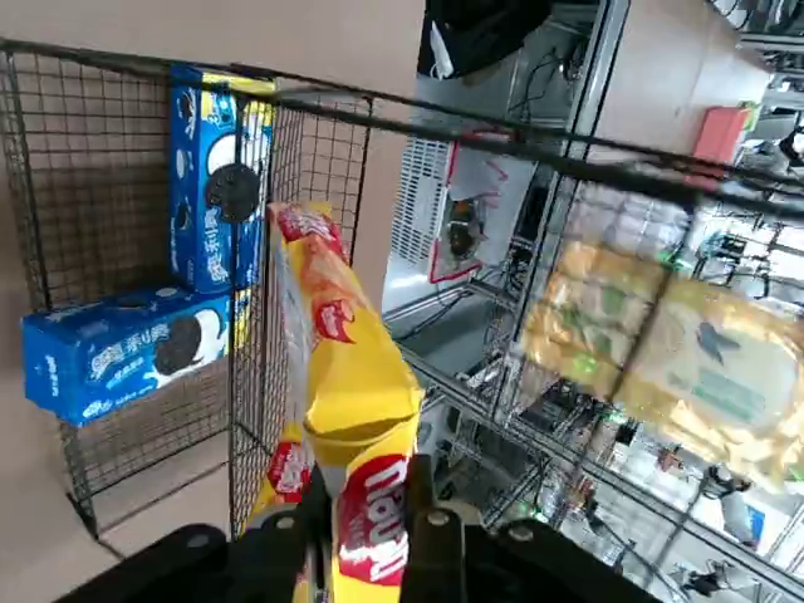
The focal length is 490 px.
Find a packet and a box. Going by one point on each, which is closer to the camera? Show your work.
Packet: at (716, 376), depth ≈ 16.3 cm
Box: at (205, 170), depth ≈ 37.6 cm
Depths: 16.3 < 37.6
Closer to the camera: packet
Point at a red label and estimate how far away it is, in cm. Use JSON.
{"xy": [289, 470], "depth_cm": 38.6}
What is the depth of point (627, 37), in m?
1.018
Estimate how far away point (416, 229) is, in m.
1.589
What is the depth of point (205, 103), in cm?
35.5
